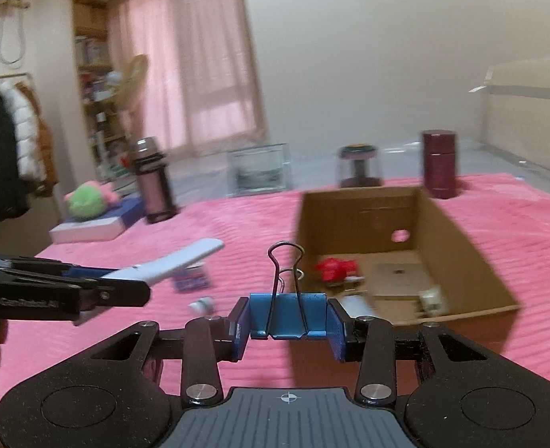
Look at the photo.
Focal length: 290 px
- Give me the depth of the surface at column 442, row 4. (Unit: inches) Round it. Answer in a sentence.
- Relative to the camera, the surface at column 442, row 4 sits at a depth of 43 inches.
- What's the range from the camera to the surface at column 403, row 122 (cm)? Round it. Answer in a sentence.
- From the lens, the surface at column 403, row 122 is about 140 centimeters away.
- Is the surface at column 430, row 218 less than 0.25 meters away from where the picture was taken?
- no
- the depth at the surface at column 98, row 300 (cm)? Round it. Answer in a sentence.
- Along the camera's viewing axis, the surface at column 98, row 300 is 15 centimeters out.
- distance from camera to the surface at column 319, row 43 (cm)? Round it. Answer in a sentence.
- In camera coordinates, the surface at column 319, row 43 has a depth of 131 centimeters.
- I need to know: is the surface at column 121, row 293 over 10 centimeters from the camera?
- yes
